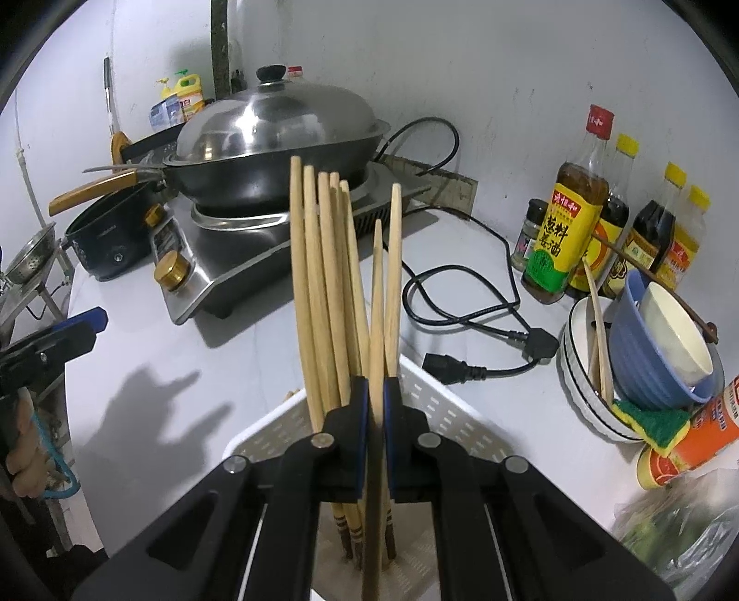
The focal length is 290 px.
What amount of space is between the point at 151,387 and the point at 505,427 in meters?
0.37

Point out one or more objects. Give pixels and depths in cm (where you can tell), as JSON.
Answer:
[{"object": "white perforated basket", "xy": [443, 411], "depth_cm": 12.8}, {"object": "black power cable", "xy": [466, 319]}, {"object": "sponge", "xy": [651, 420]}]

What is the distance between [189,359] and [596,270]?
0.52 m

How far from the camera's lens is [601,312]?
24.6 centimetres

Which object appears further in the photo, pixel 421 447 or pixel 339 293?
pixel 339 293

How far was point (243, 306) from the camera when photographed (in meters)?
0.32

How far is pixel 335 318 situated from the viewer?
114mm

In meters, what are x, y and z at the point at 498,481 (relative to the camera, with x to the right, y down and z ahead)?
(0.035, 0.048, 0.063)

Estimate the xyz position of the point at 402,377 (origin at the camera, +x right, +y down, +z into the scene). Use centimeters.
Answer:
(1.5, 3.3, 13.9)

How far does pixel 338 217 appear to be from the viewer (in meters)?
0.12

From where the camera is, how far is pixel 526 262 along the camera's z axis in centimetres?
36.0

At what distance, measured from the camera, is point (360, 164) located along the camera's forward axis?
12.62 inches

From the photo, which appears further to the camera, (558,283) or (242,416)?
(558,283)

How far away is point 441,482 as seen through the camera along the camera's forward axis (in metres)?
0.06

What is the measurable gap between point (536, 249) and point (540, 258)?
13mm

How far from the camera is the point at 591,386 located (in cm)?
18.5

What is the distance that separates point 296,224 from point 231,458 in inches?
3.45

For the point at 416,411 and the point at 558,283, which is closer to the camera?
the point at 416,411
